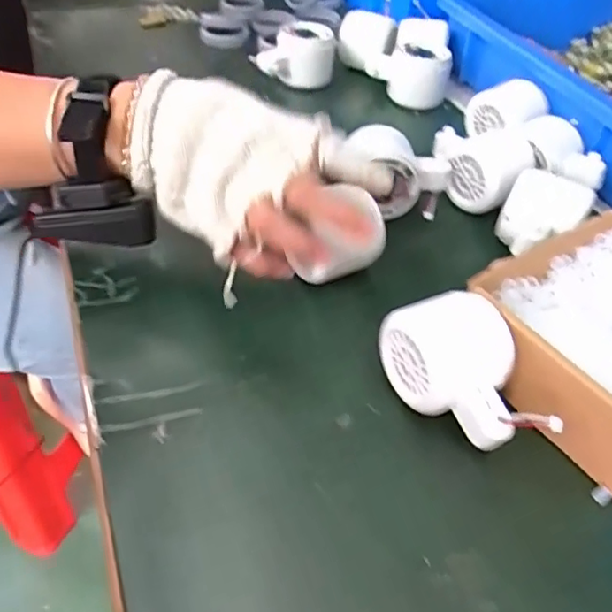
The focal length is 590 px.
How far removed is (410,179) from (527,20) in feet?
1.506

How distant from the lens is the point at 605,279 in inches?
15.09

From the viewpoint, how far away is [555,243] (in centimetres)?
37.4

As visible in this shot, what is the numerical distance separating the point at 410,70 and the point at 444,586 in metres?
0.507

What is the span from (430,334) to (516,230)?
16.2cm

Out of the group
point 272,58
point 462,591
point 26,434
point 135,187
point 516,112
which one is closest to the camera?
point 462,591

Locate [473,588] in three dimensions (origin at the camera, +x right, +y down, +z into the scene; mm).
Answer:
(76, 128, 268)

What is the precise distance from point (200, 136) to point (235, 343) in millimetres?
135

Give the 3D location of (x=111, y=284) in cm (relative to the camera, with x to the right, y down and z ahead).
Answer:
(-12.9, -1.4, 39.2)

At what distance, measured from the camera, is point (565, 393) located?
31.0 cm

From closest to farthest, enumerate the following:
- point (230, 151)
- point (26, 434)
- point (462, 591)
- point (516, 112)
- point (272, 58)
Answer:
point (462, 591), point (230, 151), point (516, 112), point (272, 58), point (26, 434)

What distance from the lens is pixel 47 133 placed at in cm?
38.0

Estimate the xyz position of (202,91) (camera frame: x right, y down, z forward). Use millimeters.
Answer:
(-64, -132, 362)

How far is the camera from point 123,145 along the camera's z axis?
1.198 feet

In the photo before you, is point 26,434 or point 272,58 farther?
point 26,434

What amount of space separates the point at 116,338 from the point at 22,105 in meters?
0.158

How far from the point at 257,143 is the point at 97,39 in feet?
1.699

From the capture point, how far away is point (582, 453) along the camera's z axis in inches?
12.13

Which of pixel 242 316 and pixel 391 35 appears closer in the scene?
pixel 242 316

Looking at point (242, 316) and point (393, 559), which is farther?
point (242, 316)

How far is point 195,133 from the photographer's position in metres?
0.353

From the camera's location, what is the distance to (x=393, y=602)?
0.260m

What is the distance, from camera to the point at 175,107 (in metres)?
0.362
